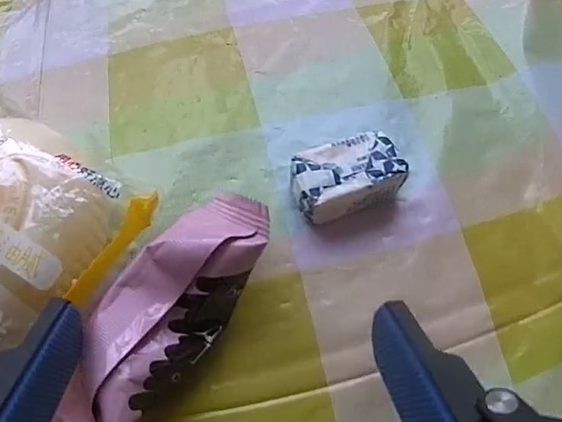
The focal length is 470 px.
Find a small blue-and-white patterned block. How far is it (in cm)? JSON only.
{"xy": [346, 177], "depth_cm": 14.3}
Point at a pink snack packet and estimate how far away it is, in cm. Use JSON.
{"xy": [173, 310], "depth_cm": 12.4}
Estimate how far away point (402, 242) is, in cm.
14.5
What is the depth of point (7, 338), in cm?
10.8
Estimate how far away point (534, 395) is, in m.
0.114
